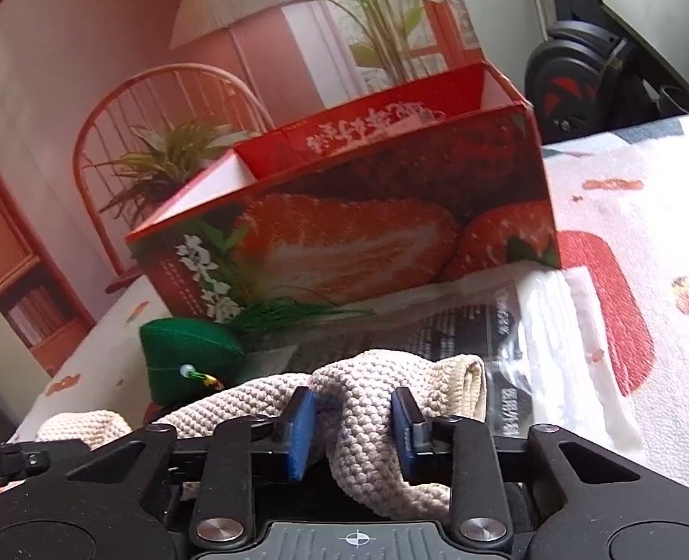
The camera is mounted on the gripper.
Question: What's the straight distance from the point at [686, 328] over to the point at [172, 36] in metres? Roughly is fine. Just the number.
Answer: 0.88

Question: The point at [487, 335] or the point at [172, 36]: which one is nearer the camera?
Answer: point at [487, 335]

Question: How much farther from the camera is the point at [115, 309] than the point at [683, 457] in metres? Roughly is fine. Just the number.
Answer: 0.46

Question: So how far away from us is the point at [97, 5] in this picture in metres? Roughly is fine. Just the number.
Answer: 0.64

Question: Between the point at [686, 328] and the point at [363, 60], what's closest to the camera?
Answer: point at [686, 328]

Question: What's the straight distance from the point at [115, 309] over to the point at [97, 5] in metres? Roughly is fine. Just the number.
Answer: 0.59

